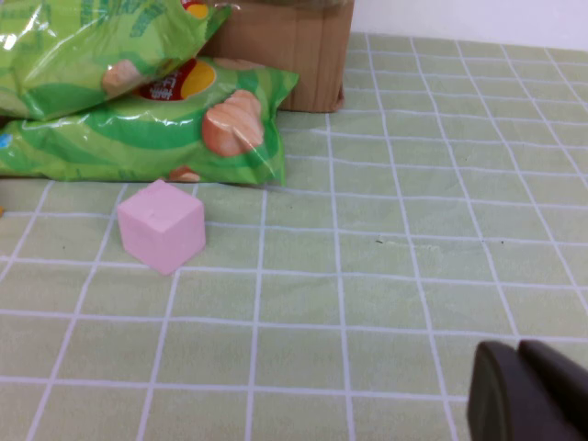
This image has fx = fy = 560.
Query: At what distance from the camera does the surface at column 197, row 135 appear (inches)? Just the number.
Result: 13.8
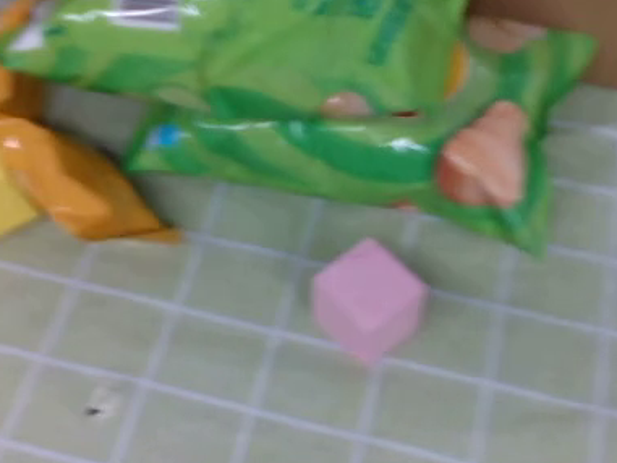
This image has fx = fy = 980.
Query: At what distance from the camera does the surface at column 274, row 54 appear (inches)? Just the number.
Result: 16.2
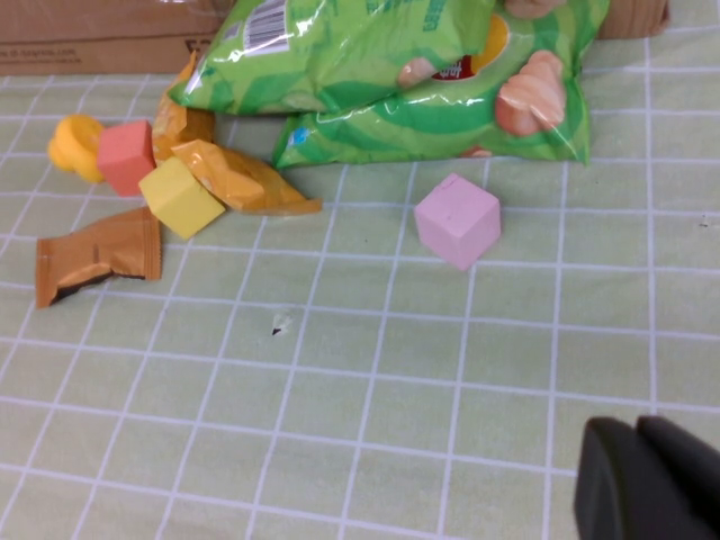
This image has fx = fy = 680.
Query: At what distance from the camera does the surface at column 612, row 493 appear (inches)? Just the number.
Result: 3.7
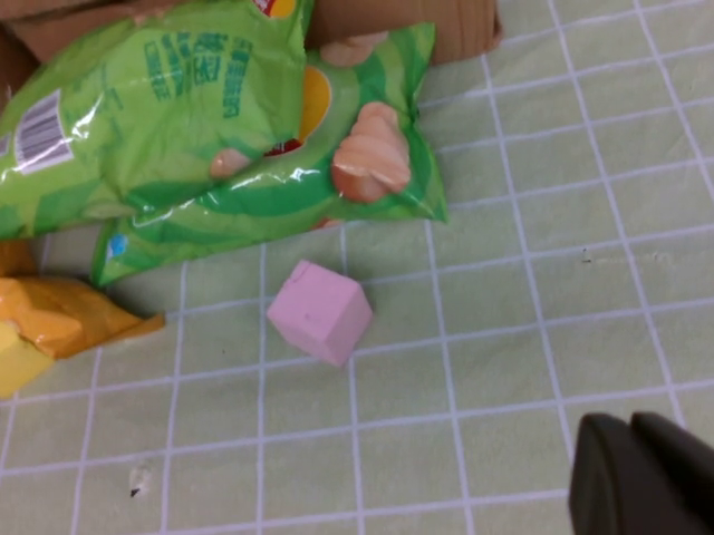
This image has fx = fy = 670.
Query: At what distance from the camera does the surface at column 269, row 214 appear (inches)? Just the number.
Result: 14.0
